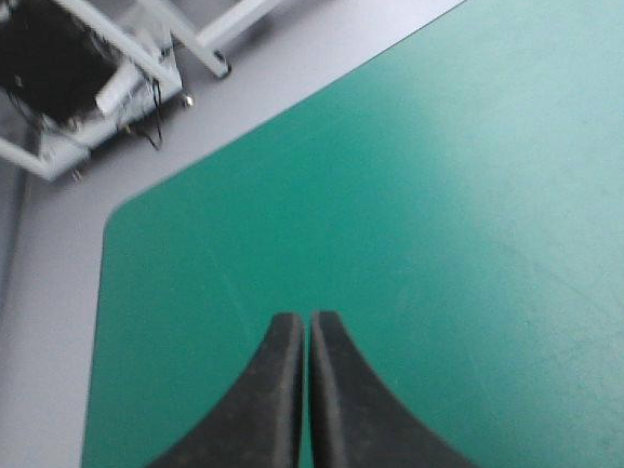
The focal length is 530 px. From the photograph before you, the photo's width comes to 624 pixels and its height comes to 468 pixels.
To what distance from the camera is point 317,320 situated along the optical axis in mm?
115

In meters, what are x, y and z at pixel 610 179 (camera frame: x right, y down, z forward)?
(0.197, -0.036, 0.358)

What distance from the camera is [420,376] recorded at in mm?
366

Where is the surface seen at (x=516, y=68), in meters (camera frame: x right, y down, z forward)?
(0.166, -0.135, 0.435)

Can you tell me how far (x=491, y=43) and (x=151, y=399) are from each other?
0.432m

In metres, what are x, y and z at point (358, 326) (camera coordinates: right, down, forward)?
(0.035, 0.070, 0.406)

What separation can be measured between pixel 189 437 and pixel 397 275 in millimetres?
345

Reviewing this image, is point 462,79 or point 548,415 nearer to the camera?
point 548,415

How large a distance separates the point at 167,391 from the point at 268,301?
0.403 feet

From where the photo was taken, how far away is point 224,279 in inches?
19.80

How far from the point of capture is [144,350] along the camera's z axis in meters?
0.517

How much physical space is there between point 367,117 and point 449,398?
0.264 m

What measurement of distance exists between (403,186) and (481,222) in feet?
0.249

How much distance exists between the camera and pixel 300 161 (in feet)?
1.710

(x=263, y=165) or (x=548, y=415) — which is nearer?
(x=548, y=415)

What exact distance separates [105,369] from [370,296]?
29.0 cm

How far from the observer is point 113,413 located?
0.502 metres

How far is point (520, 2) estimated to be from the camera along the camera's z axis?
0.463 metres

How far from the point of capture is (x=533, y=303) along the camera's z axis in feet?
1.147

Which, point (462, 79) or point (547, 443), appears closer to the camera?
point (547, 443)

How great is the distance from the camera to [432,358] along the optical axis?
367 millimetres
